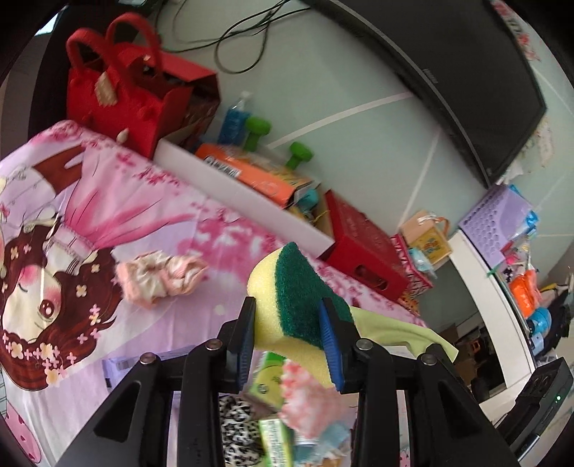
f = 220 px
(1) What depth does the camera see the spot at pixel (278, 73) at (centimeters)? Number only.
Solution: 48.5
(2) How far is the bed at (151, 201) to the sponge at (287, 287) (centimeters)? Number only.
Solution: 27.0
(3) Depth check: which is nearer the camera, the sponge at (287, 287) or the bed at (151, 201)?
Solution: sponge
